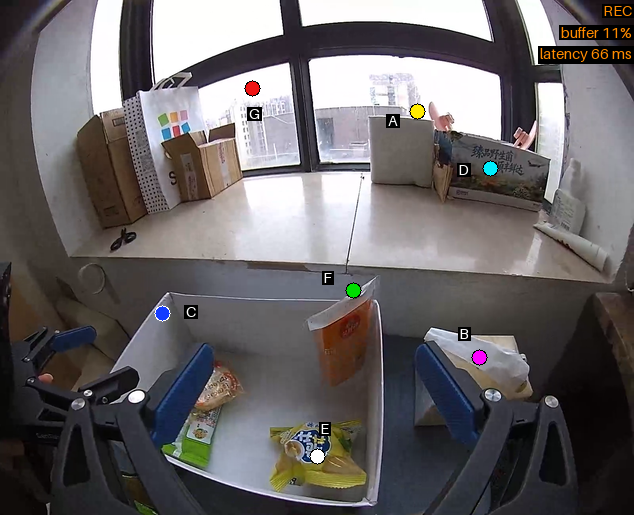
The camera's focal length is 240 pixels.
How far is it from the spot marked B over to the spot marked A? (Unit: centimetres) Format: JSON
{"estimate_cm": 75.7}
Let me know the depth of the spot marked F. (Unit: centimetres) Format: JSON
{"estimate_cm": 32.4}
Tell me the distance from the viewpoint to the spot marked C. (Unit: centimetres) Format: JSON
{"estimate_cm": 29.5}
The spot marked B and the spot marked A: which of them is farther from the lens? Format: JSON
{"estimate": "spot marked A"}
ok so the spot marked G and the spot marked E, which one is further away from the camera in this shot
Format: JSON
{"estimate": "spot marked G"}
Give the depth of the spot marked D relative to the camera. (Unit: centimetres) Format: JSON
{"estimate_cm": 41.5}
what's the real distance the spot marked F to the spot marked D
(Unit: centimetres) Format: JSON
{"estimate_cm": 45.8}
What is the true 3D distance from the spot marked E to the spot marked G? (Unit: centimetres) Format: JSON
{"estimate_cm": 97.5}
